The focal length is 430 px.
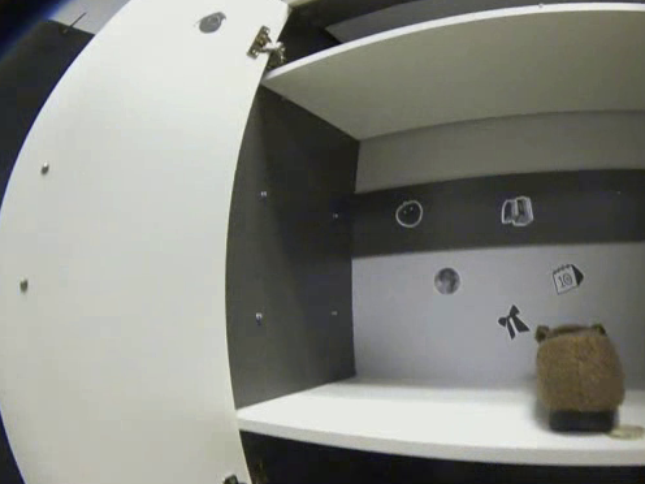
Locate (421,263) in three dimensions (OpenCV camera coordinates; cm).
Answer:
(14.6, 3.6, 59.6)

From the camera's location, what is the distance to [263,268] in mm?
519

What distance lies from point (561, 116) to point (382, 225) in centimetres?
33.2

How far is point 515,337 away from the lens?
0.488 m

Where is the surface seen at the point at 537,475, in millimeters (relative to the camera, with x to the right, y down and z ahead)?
(267, 358, 419)

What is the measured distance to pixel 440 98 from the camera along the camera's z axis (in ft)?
1.854

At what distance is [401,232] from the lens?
2.065 ft

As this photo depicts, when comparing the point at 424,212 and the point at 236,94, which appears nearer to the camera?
the point at 236,94

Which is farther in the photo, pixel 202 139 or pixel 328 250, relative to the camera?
pixel 328 250

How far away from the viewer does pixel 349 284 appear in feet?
2.159

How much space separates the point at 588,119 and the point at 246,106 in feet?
1.549

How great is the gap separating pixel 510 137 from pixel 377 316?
0.368 m

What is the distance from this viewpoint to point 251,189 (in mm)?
516

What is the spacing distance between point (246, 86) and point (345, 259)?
34.1cm

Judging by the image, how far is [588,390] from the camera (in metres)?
0.225

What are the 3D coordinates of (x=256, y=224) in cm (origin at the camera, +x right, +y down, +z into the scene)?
(-8.4, -2.7, 51.9)

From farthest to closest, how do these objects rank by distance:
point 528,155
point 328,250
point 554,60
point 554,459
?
point 328,250 → point 528,155 → point 554,60 → point 554,459

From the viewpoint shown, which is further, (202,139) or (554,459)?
(202,139)

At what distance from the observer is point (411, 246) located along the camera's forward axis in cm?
61.3

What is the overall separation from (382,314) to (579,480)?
0.401 metres

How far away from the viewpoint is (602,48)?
14.33 inches

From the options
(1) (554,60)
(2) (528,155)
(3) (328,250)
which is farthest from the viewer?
(3) (328,250)

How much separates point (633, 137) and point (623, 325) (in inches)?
12.32
